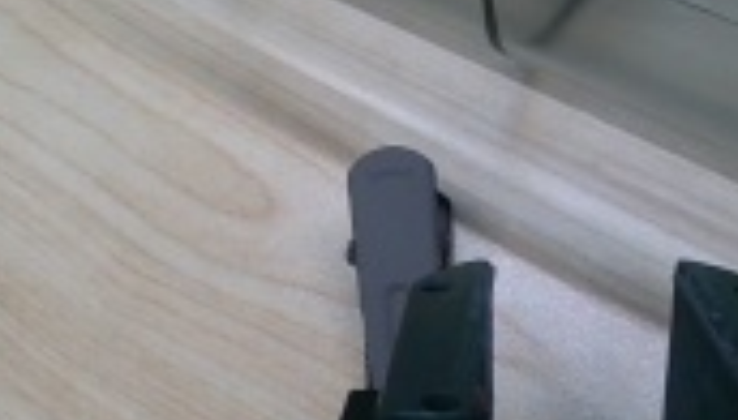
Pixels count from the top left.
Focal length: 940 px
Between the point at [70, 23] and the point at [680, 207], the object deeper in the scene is the point at [70, 23].
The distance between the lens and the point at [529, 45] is 13.6 cm.
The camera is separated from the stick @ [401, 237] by 12.0 cm.
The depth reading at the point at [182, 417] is 13.1 cm.
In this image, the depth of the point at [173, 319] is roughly 14.0 cm.
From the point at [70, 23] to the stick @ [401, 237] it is 8.7 cm.
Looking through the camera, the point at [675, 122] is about 13.1 cm away.
